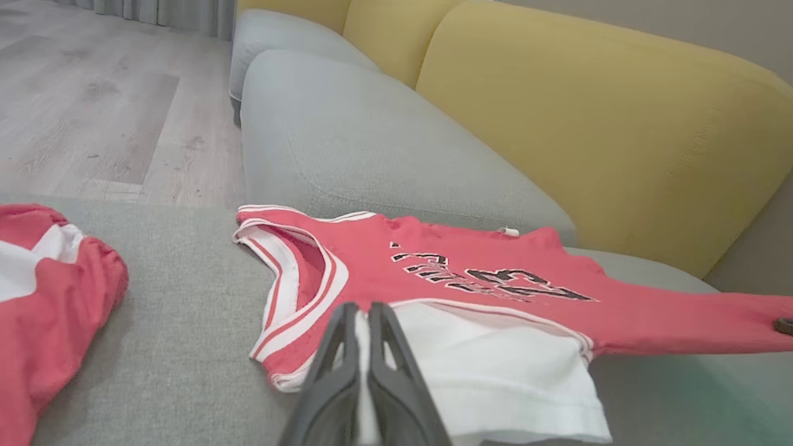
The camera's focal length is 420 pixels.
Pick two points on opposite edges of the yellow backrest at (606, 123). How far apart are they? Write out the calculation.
Real size ≈ 43.3 cm
Opposite edges: (579, 236), (630, 30)
Size in the image = √((630 − 579)² + (236 − 30)²) = 212 px
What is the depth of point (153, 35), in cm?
261.8
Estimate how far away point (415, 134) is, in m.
0.83
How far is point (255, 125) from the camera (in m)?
0.99
